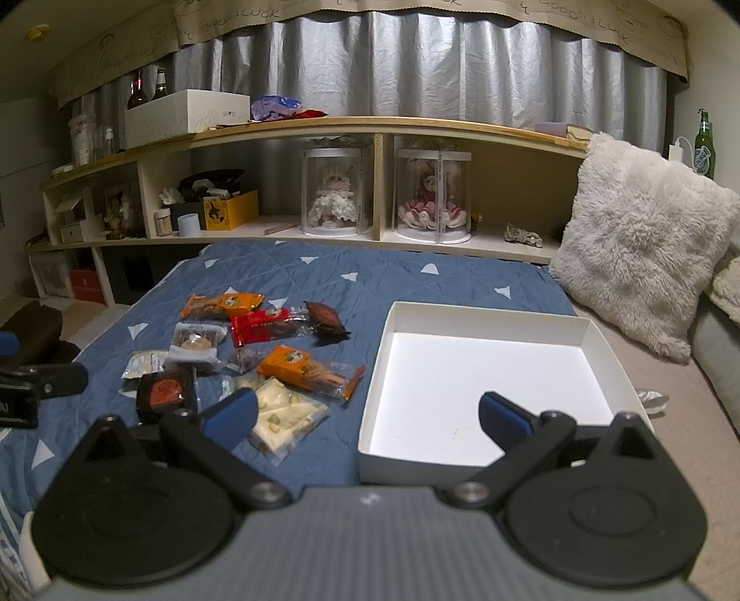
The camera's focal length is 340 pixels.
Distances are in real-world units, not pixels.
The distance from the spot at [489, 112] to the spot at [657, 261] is 655 mm.
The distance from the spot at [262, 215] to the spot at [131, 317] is 664 mm.
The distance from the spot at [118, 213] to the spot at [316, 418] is 1149 mm.
